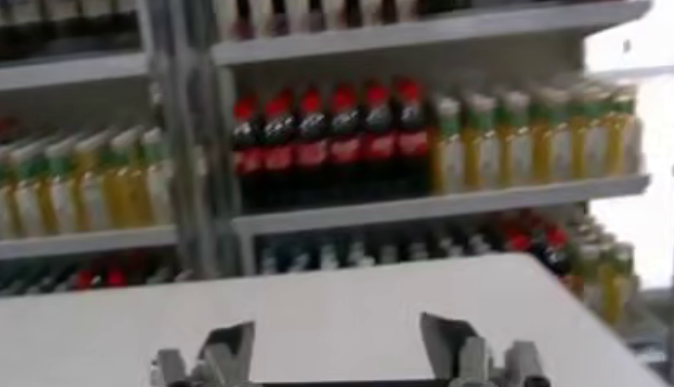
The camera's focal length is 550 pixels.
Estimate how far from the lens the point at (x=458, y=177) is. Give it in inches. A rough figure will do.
46
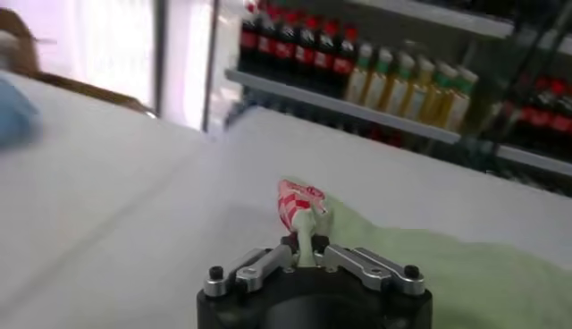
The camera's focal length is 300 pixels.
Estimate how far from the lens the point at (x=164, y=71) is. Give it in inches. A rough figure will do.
72
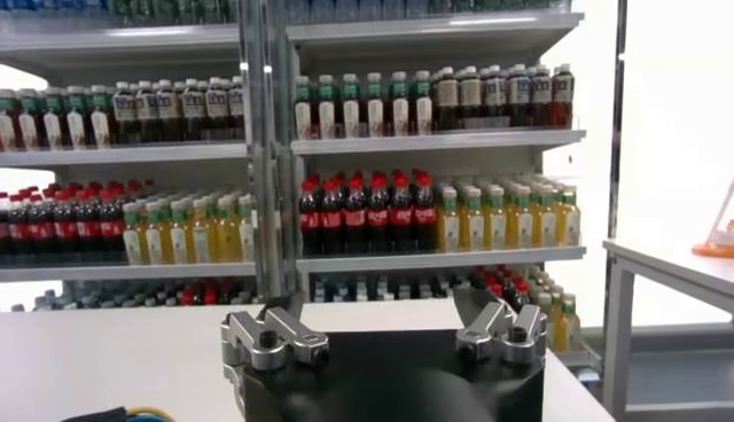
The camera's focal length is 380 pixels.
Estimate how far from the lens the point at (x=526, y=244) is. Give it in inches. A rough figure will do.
46
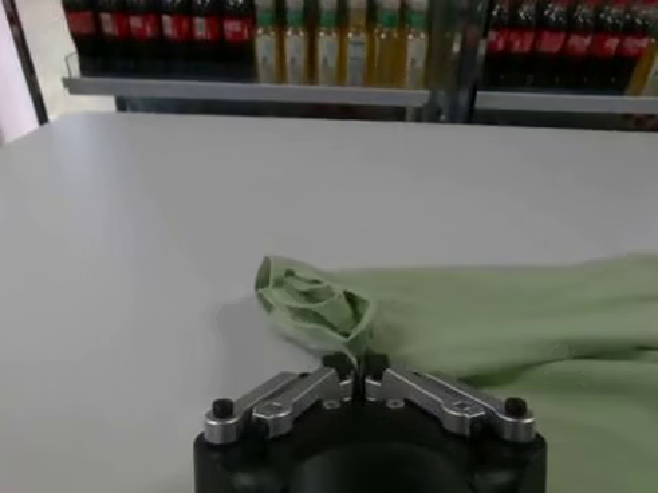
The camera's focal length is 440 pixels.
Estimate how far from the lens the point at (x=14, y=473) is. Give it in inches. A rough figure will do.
7
